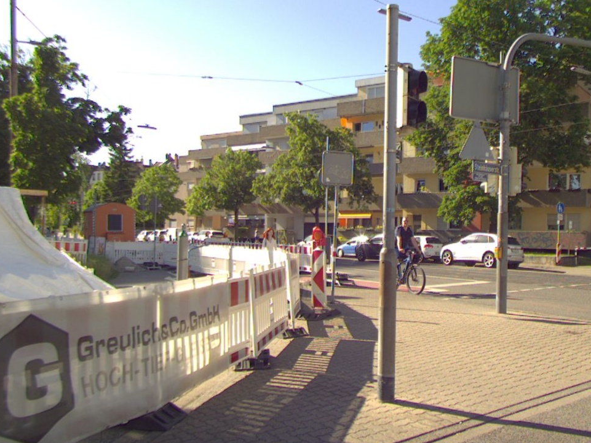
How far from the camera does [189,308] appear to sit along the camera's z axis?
5.64m

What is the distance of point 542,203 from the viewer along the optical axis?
40.8 m

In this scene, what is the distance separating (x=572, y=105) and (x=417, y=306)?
1154 inches

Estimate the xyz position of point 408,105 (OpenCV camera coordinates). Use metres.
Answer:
(1.04, -1.03, 5.58)

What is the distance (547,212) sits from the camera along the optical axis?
42130 millimetres

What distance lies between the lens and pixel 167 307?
17.1ft

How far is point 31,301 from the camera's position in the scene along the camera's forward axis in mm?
10633

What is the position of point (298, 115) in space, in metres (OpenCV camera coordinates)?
(0.35, -7.95, 47.96)

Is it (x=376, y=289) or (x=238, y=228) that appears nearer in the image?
(x=376, y=289)

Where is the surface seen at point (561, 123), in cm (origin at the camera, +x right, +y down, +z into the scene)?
(1608, -570, 3605)

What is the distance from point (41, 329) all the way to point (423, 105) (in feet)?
12.2

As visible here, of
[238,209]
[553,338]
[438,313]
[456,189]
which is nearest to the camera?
[553,338]

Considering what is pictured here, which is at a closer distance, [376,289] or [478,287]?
[376,289]

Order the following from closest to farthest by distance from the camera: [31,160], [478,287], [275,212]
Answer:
[478,287] → [31,160] → [275,212]

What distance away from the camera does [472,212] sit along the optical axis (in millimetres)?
36781

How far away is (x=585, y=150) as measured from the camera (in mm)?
36425

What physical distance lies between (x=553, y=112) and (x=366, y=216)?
20789mm

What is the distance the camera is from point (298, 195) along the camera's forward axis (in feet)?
153

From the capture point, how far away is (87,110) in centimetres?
2842

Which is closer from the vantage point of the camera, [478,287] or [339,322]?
[339,322]

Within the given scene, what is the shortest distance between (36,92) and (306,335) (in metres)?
13.7

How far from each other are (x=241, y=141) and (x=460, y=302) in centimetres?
6342

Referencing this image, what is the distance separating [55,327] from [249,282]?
10.3ft
